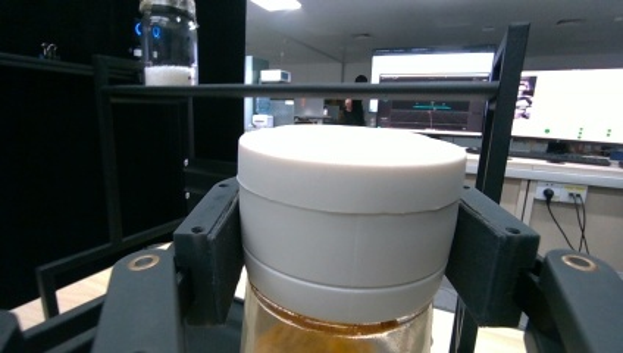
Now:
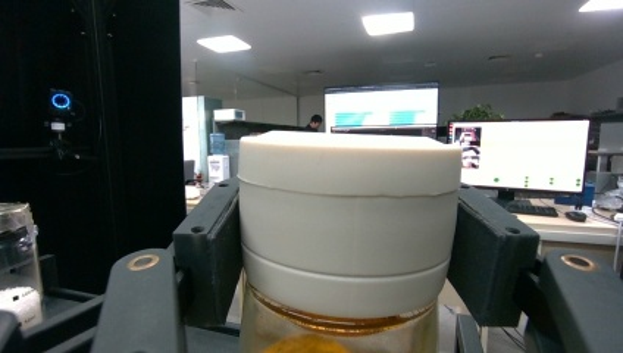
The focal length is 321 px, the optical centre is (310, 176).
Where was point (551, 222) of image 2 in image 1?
[602, 169]
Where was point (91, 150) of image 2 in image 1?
hidden
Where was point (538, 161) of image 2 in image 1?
[597, 111]
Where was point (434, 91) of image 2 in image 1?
[489, 55]
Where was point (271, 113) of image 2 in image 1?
[315, 76]
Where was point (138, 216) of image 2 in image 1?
[202, 140]
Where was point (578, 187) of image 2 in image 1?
out of view
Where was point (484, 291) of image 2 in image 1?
on the gripper
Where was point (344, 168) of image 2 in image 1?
moved
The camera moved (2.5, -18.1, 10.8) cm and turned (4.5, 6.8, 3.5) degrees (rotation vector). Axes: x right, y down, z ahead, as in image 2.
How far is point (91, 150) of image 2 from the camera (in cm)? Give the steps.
Same point in image 1: hidden, so can't triangulate
Depth by eye ≈ 124.0 cm
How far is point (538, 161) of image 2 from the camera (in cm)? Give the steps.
Same point in image 1: (597, 111)
Lens distortion: small
Corrected for the turn = (597, 111) rotated by (-4.5, -6.8, -3.5) degrees = (528, 127)
Parallax in y = 127 - 161 = -34 px
Pixels from centre = 127 - 176 = -49 px
Depth = (focal length · move down - pixels from centre · move ahead) / parallax = (321 · (-18.1) - (-49) · 10.8) / (-34) = (-5810.1 - (-529.2)) / (-34) = -5280.9 / (-34) = 155.3 cm
